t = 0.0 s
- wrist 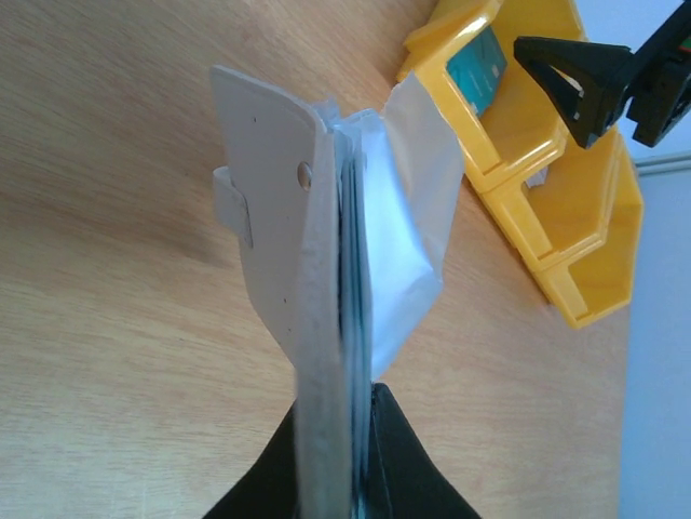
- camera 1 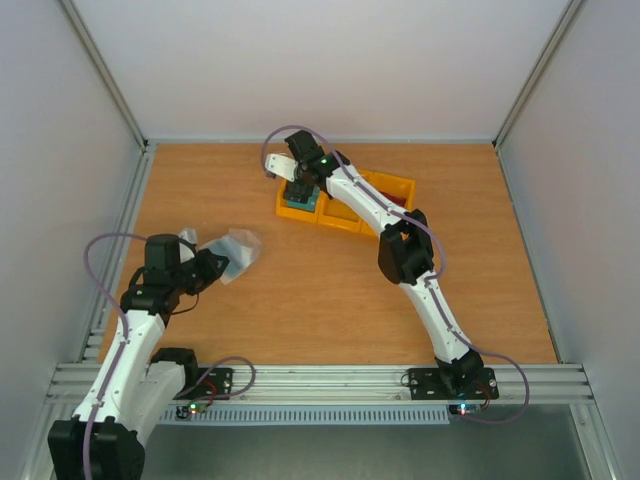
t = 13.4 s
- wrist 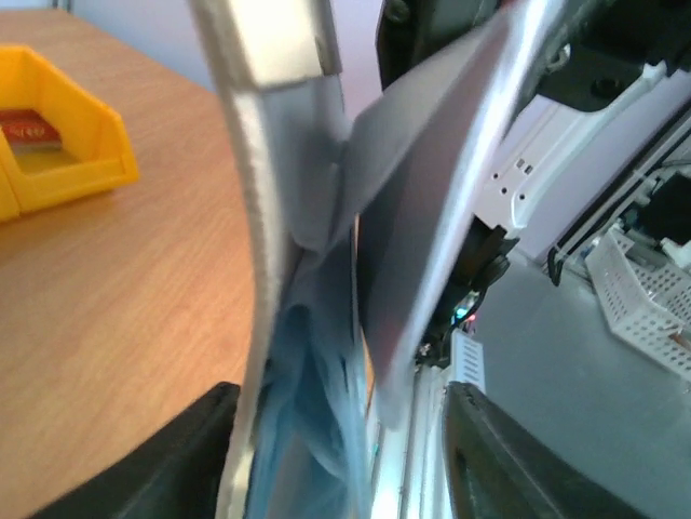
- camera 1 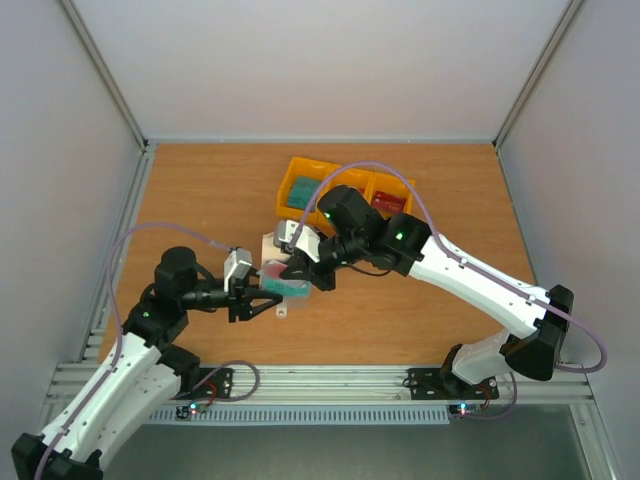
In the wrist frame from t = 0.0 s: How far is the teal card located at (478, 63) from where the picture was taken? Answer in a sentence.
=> The teal card located at (478, 63) appears at a camera distance of 367 millimeters.
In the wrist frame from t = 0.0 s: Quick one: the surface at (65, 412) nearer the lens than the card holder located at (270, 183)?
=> no
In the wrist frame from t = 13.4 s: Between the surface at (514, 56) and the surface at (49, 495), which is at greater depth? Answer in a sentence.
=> Given the surface at (514, 56) and the surface at (49, 495), the farther one from the lens is the surface at (49, 495).
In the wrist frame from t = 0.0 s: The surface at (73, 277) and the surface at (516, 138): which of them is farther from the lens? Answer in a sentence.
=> Looking at the surface at (73, 277) and the surface at (516, 138), the one further back is the surface at (516, 138).
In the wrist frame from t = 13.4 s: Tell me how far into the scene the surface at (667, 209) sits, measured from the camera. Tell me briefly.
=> The depth of the surface at (667, 209) is 1316 millimeters.
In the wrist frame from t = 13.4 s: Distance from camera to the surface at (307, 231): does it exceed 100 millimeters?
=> no
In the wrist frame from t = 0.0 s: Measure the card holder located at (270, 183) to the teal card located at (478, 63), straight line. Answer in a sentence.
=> Measured point to point, the card holder located at (270, 183) and the teal card located at (478, 63) are 327 millimeters apart.
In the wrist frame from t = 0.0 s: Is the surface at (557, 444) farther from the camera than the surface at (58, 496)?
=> yes
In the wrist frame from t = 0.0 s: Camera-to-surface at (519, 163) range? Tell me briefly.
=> The depth at the surface at (519, 163) is 326 millimeters.
